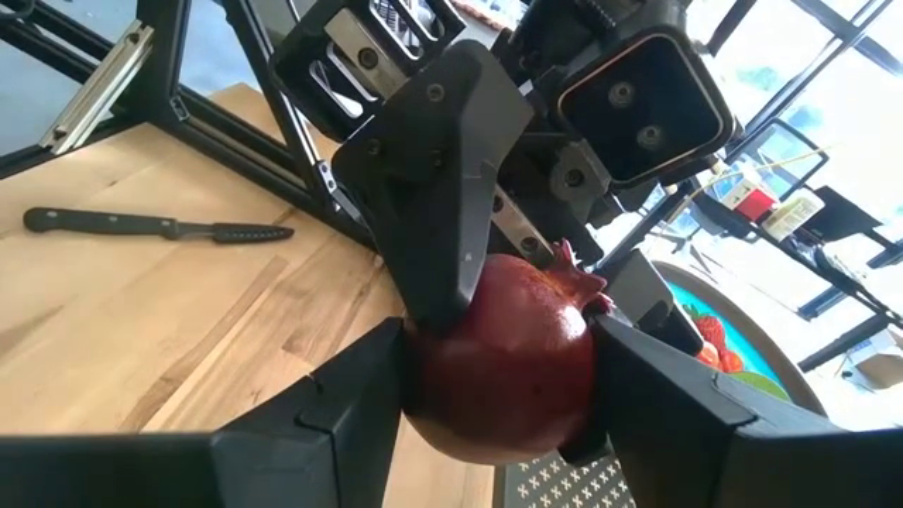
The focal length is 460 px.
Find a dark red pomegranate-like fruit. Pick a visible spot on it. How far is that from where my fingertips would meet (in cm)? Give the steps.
Where the fingertips would meet: at (505, 332), depth ≈ 10.9 cm
Dark red pomegranate-like fruit: at (500, 376), depth ≈ 8.3 cm
Ahead = object depth - fingertip depth = 8.3 - 10.9 = -2.6 cm
Right of the fingertips ≈ -0.3 cm
Down from the fingertips ≈ 0.4 cm
Distance = √(ahead² + right² + down²) = √((-2.6)² + (-0.3)² + 0.4²) = 2.6 cm
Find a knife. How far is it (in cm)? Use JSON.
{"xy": [43, 219], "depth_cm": 36.7}
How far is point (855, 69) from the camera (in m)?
2.87
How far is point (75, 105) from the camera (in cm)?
43.6
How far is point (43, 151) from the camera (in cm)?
42.2
